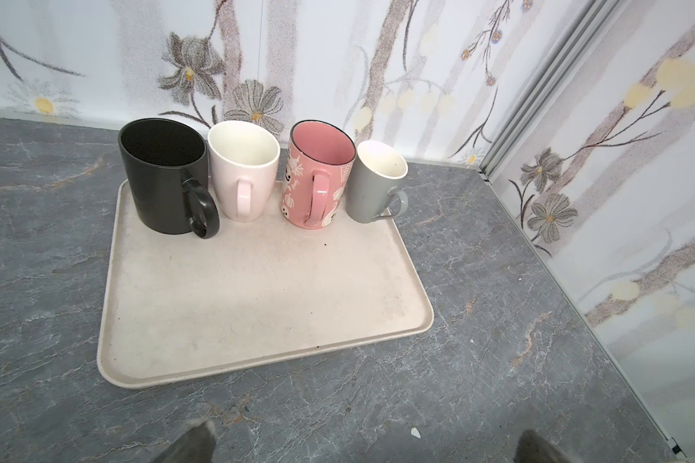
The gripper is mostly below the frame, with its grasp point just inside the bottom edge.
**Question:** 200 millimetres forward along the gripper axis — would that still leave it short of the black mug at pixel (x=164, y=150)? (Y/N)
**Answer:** Y

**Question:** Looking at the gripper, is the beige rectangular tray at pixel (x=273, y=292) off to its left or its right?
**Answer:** left

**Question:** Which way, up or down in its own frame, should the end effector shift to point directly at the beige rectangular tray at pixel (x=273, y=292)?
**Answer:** down

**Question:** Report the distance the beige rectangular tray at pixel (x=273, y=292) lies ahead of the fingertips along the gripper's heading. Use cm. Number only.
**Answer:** 26.9

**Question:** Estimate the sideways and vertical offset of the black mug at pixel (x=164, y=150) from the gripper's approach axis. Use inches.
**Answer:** 9.1 left; 1.7 up

